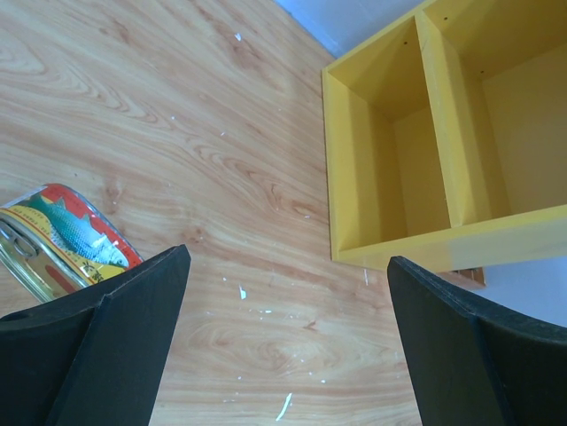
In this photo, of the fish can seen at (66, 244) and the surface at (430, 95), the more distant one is the surface at (430, 95).
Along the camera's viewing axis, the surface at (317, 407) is 0.42 m out.
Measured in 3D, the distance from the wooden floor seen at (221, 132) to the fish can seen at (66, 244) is 0.24 m.
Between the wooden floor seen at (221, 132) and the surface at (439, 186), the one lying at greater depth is the surface at (439, 186).
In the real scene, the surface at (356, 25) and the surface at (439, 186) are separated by 0.34 m, point to point.
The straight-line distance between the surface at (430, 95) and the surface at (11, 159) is 0.46 m.
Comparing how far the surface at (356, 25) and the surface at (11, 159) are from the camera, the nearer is the surface at (11, 159).
